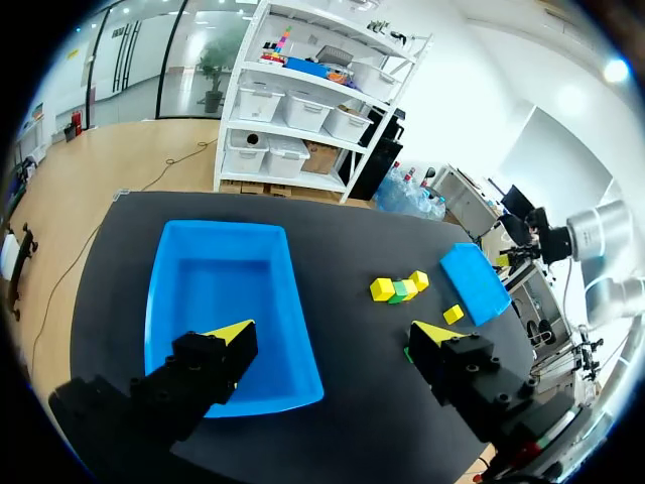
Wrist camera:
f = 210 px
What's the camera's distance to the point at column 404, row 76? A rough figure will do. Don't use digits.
one hundred thirty-eight centimetres

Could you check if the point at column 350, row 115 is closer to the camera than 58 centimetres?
no

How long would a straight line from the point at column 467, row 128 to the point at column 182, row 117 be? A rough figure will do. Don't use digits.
three hundred fifty-two centimetres

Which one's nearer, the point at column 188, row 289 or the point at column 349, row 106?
the point at column 188, row 289

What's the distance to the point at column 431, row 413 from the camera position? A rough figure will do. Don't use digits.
twenty-four centimetres

